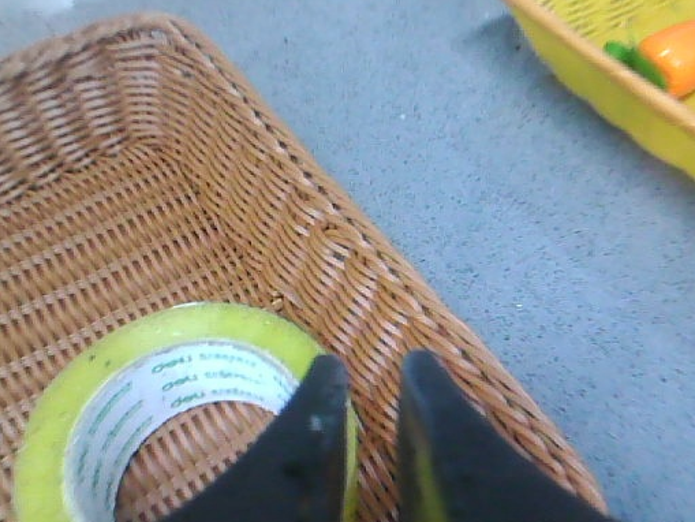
Query: Is it the spot at (x=239, y=335) or the spot at (x=531, y=25) that's closer to the camera?
Result: The spot at (x=239, y=335).
Query: If you stretched a string from the spot at (x=310, y=265) straight to the spot at (x=366, y=231), how long would it be?
Result: Roughly 1.4 inches in a straight line.
Query: Looking at this photo, what's the depth of the spot at (x=56, y=293)?
Result: It's 12.6 inches away.
